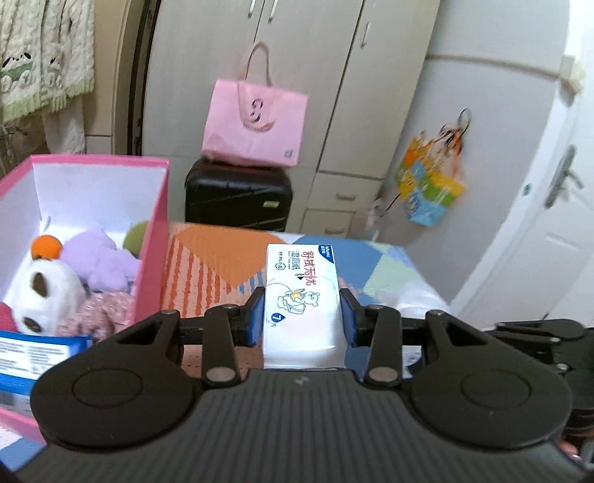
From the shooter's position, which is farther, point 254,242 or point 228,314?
point 254,242

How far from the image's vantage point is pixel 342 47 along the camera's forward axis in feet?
2.807

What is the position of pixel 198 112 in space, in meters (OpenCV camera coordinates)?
(-0.359, -0.412, 0.867)

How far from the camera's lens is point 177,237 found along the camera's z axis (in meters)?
0.348

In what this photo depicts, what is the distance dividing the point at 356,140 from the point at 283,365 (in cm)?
110.0

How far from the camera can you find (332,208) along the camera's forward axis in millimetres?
1275

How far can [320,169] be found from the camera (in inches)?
44.81

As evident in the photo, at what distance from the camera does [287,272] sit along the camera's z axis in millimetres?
155

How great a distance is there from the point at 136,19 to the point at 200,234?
104.5 centimetres

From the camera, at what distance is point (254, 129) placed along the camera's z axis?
0.841 meters

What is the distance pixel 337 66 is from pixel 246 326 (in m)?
1.032

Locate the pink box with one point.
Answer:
(148,253)

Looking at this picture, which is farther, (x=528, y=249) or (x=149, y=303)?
(x=528, y=249)

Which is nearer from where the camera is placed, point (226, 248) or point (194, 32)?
point (226, 248)

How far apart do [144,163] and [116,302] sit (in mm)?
162

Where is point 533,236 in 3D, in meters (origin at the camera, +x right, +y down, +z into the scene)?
(0.773, 0.026, 0.672)

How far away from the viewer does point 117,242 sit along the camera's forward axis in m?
0.299

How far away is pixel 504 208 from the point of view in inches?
24.77
